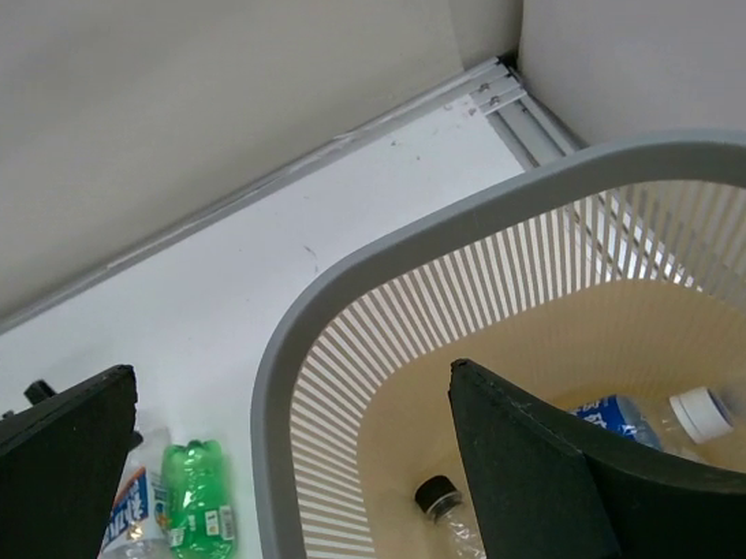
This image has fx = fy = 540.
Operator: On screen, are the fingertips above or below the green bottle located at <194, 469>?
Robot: In the 2D image, the fingertips are above the green bottle located at <194, 469>.
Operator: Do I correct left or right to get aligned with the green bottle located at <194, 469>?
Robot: From what I can see, left.
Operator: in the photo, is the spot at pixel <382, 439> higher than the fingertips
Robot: No.
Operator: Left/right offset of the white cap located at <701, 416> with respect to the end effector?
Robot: Just about 0.24 m to the right.
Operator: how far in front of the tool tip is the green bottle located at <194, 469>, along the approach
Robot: It's 0.13 m.
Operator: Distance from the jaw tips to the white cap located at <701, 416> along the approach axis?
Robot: 0.07 m more.
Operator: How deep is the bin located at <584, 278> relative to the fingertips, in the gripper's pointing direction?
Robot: Still 0.12 m.
